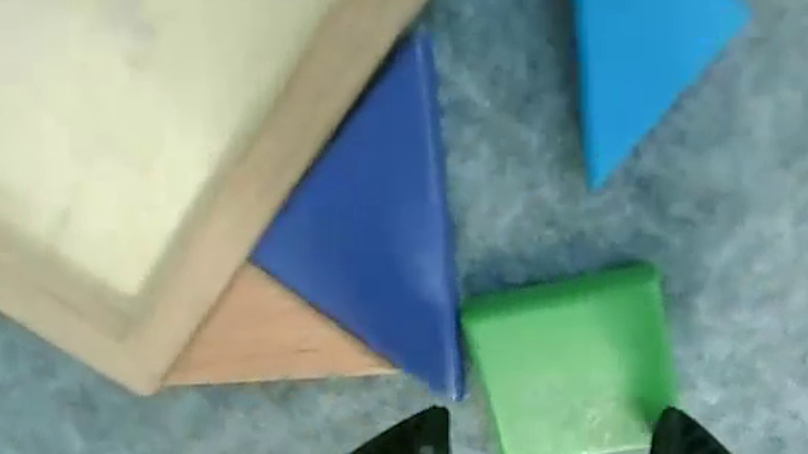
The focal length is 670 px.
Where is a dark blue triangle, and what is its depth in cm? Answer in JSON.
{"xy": [374, 234], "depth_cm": 11.3}
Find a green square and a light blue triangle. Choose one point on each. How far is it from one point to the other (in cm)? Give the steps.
Green square: pixel (574, 366), depth ≈ 12.1 cm
Light blue triangle: pixel (642, 32), depth ≈ 9.7 cm
Difference across the image ≈ 5.1 cm
Depth difference = 12.1 − 9.7 = 2.4 cm
Straight-line distance = √(difference across the image² + depth difference²) = √(5.1² + 2.4²) = 5.6 cm
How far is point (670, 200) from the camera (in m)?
0.116
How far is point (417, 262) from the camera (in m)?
0.114
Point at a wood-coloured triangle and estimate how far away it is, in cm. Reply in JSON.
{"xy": [275, 343], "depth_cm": 12.3}
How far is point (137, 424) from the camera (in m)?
0.144
